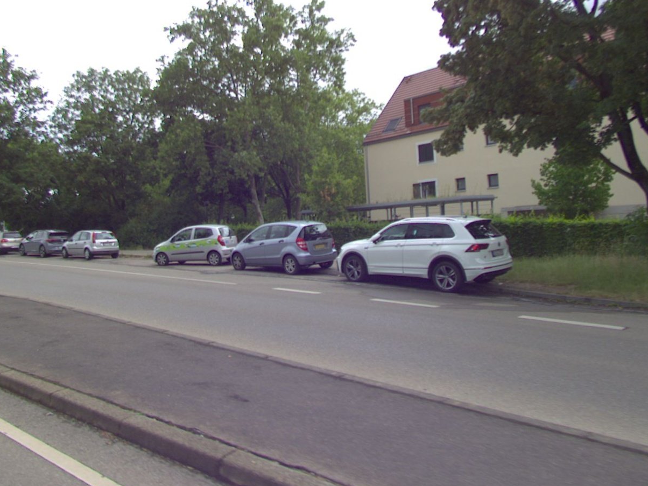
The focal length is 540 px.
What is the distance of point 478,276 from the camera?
39.9ft

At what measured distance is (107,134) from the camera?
40.1 metres

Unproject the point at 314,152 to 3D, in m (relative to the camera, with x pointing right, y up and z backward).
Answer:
(-0.83, 6.68, -40.75)

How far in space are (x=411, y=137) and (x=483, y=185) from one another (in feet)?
22.3

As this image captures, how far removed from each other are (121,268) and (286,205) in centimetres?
4410

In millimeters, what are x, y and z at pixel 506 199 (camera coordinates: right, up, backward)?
(11833, 2838, -36714)

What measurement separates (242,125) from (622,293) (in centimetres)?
2743

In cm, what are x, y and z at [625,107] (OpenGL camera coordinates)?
(616, 273, -1174)

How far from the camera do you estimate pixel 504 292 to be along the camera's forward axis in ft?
40.7

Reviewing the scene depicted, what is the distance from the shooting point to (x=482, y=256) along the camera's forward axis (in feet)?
39.9

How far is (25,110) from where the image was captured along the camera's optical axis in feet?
132

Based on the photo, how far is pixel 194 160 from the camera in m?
40.3

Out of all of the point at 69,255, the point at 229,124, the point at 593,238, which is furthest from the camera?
the point at 229,124

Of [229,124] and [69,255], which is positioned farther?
[229,124]

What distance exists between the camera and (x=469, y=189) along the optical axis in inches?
1517

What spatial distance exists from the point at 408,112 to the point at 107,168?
76.7ft

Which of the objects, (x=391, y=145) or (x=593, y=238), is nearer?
(x=593, y=238)

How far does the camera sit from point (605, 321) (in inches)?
363

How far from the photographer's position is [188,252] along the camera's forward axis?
806 inches

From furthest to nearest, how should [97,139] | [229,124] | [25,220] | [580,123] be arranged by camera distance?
[25,220] > [97,139] > [229,124] > [580,123]

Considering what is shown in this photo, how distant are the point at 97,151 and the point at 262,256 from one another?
27.9 meters

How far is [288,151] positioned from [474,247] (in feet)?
86.0

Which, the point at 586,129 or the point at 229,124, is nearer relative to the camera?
the point at 586,129
